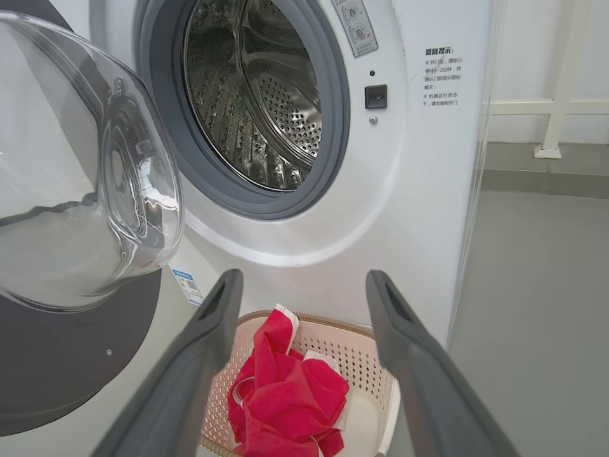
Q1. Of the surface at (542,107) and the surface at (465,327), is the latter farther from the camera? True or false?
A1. false

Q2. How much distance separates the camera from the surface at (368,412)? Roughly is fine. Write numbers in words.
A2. fifty-one centimetres

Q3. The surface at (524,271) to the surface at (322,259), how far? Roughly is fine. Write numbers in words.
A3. sixty centimetres

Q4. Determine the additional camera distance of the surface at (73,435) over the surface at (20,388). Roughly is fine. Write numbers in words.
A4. thirty-two centimetres

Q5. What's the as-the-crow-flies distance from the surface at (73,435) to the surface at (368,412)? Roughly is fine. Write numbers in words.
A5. fifty-eight centimetres

